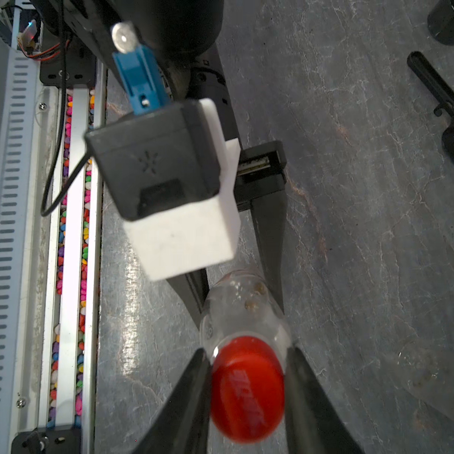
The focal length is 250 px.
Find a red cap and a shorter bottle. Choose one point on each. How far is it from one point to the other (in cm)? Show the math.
Red cap: pixel (246, 405), depth ≈ 8.7 cm
Shorter bottle: pixel (259, 339), depth ≈ 9.6 cm
Offset across the image ≈ 1.8 cm
Depth offset = 9.6 - 8.7 = 0.9 cm
Distance = √(offset across the image² + depth offset²) = √(1.8² + 0.9²) = 2.0 cm
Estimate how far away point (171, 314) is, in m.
0.326
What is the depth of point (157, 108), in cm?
7.5
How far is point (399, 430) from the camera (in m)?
0.323
